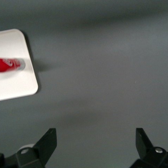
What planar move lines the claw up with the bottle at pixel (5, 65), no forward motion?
left: 304 millimetres, up: 76 millimetres
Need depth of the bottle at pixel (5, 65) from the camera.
approx. 427 millimetres
